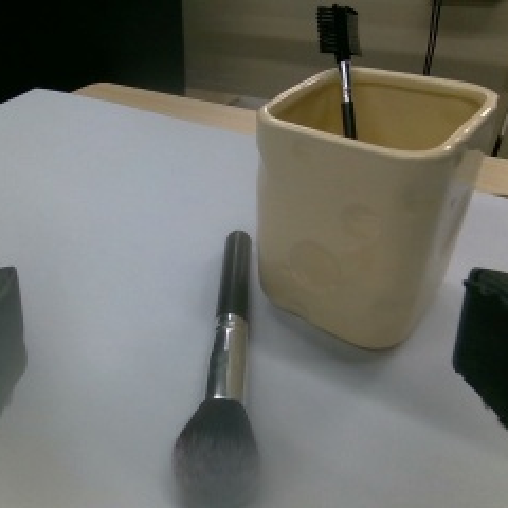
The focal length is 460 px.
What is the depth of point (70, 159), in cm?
42.2
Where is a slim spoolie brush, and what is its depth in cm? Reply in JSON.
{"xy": [348, 92], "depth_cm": 22.4}
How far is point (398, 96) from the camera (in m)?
0.22
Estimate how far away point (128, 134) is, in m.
0.46
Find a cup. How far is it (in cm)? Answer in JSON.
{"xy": [371, 202], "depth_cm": 17.3}
